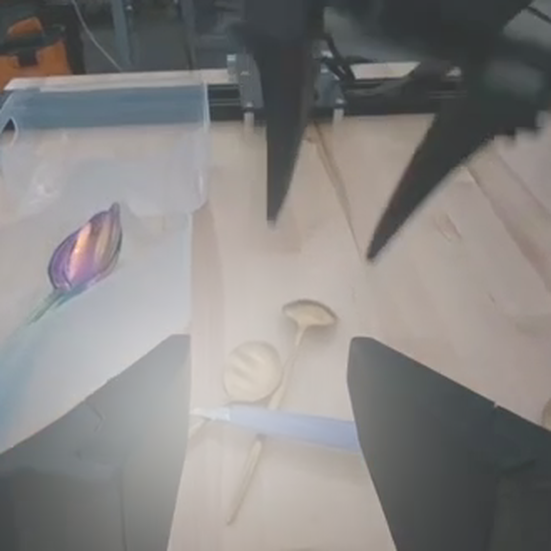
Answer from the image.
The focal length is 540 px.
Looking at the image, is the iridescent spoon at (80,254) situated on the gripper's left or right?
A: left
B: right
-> A
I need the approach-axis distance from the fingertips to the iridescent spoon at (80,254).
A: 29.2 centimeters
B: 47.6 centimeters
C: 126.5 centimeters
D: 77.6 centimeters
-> A
